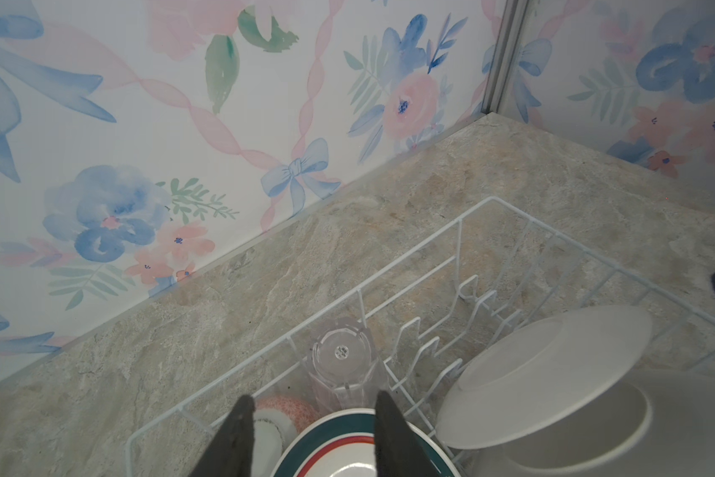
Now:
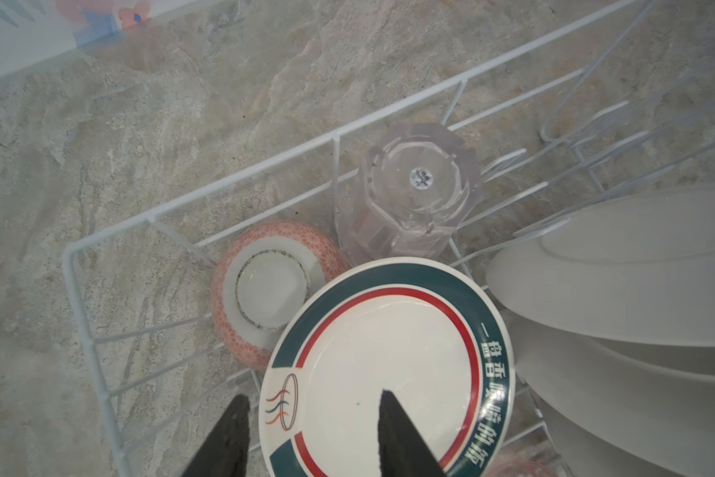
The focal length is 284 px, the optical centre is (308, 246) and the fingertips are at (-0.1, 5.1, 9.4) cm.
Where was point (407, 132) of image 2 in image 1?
[336, 323]
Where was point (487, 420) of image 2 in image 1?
out of view
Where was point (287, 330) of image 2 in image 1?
out of view
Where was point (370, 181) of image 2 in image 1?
[311, 360]
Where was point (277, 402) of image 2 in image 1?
out of view
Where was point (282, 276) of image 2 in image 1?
[266, 440]
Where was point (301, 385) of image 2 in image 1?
out of view
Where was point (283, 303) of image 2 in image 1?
[267, 462]
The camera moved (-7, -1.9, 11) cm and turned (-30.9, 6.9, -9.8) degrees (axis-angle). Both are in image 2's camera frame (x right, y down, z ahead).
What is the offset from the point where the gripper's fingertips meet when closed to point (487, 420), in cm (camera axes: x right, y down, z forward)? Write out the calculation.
In image 1: out of view, so can't triangulate
Estimated depth ≈ 20.7 cm
Right of the camera ≈ 13.1 cm
Down from the camera ≈ 11.8 cm
Offset = (right, down, depth) - fingertips = (13.1, 11.8, 20.7) - (-0.1, 5.1, 9.4) = (13.2, 6.7, 11.3) cm
Between the fingers? no
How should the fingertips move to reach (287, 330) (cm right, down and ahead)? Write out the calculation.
In image 1: out of view, so can't triangulate
Estimated depth ≈ 16.8 cm
Right of the camera ≈ -1.2 cm
Down from the camera ≈ 4.6 cm
Offset = (right, down, depth) - fingertips = (-1.2, 4.6, 16.8) - (-0.1, 5.1, 9.4) = (-1.1, -0.5, 7.4) cm
Between the fingers? no
